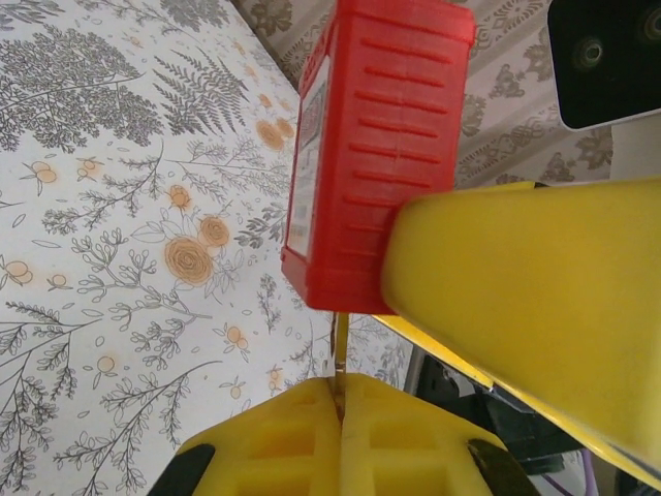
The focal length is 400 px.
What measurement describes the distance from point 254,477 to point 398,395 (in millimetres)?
32

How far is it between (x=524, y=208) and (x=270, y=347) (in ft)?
0.981

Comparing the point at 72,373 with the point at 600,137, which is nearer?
the point at 72,373

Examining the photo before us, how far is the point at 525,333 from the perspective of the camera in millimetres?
46

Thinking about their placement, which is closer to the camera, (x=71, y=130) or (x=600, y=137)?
(x=71, y=130)

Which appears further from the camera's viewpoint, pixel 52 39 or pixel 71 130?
pixel 52 39

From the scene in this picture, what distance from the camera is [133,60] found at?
1.151 feet

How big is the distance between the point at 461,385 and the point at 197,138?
434 mm

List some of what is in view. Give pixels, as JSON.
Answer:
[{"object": "thin silver metal key", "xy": [339, 349]}]

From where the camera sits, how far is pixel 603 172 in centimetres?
54.7

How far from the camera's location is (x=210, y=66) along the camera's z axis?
1.429ft

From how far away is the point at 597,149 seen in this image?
0.537m

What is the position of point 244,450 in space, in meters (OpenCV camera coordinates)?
(-0.014, 0.032, 0.063)

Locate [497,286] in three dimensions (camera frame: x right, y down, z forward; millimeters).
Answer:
(19, 4, 47)

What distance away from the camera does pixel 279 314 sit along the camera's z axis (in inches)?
13.77

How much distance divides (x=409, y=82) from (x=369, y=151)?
12mm

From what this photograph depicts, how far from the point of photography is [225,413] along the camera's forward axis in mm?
270

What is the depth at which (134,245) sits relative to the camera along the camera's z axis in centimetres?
27.3
